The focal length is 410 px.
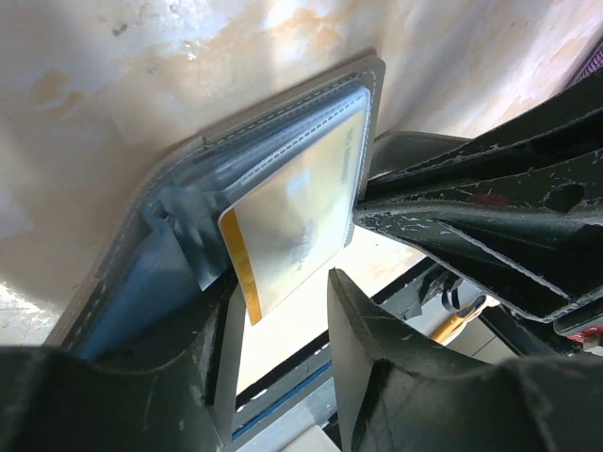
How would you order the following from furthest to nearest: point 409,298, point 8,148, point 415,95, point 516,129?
point 409,298
point 415,95
point 516,129
point 8,148

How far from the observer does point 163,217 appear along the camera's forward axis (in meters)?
0.096

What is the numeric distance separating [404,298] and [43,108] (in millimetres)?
372

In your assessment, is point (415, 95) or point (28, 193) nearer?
point (28, 193)

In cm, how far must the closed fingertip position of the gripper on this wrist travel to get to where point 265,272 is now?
1.6

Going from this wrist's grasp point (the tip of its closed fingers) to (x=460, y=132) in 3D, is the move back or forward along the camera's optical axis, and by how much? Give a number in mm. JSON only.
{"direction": "forward", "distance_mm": 52}

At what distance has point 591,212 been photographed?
0.098 m

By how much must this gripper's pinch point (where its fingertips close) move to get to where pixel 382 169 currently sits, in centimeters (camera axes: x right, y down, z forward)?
(3.8, -4.2, 1.4)

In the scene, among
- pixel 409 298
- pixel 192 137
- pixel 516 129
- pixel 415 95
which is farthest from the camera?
pixel 409 298

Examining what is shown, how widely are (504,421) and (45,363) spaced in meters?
0.039

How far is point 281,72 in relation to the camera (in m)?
0.102

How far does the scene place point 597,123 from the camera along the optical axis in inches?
4.31

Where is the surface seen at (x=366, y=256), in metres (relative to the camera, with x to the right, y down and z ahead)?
(0.039, 0.018, 0.247)

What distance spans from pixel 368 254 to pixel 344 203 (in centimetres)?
10.4

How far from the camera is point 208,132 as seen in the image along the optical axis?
0.329 ft

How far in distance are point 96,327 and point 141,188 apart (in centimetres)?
3.3

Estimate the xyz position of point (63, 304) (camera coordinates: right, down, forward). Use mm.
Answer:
(-67, 22, 111)

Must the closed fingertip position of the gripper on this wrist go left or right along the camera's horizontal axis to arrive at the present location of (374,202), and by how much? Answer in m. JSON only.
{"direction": "right", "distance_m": 0.034}

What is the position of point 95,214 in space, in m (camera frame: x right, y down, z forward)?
(-0.050, -0.003, 0.096)

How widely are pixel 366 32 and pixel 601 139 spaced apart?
2.71 inches

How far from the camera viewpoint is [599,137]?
0.363 ft

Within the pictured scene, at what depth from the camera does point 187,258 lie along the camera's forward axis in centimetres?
10.5

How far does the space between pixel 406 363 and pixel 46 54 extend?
7.8 centimetres

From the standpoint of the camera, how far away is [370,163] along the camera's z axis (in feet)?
0.528

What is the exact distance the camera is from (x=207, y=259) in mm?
111

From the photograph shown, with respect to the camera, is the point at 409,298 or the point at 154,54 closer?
the point at 154,54

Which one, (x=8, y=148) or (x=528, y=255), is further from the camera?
(x=528, y=255)
